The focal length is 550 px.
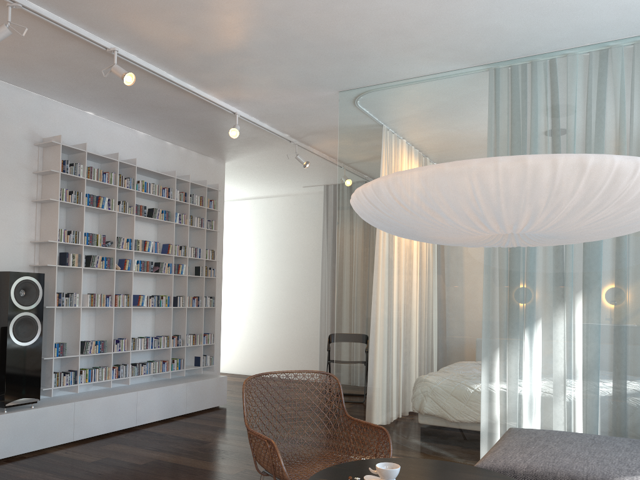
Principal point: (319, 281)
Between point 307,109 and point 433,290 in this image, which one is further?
point 307,109

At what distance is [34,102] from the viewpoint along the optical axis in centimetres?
444

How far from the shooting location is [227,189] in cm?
810

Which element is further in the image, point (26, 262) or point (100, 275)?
point (100, 275)

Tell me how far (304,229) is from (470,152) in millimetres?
4608

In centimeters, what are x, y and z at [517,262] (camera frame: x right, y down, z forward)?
(129, -12, 361)

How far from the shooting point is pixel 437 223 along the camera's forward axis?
2.23 metres

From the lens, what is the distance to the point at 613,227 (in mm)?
2198

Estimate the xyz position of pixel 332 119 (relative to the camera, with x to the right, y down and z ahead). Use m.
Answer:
(0.11, -1.45, 4.94)

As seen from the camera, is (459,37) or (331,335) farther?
(331,335)

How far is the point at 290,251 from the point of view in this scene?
8.33m

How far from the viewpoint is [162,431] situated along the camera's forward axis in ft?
15.8

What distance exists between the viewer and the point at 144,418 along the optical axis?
498cm

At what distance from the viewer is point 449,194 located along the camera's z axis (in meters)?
1.99

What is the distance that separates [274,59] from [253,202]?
5.00 metres

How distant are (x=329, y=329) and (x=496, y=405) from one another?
4061 mm

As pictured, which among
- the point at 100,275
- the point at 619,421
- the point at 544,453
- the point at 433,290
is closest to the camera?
the point at 544,453

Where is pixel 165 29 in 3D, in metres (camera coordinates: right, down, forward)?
(-0.94, -1.53, 3.36)

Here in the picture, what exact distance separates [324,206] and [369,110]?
3535 millimetres

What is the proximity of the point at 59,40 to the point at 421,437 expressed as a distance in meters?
3.56

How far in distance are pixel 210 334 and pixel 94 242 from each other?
1753 mm

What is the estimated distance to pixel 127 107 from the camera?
473 cm

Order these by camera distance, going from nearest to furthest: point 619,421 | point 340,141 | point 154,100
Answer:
point 619,421 → point 340,141 → point 154,100
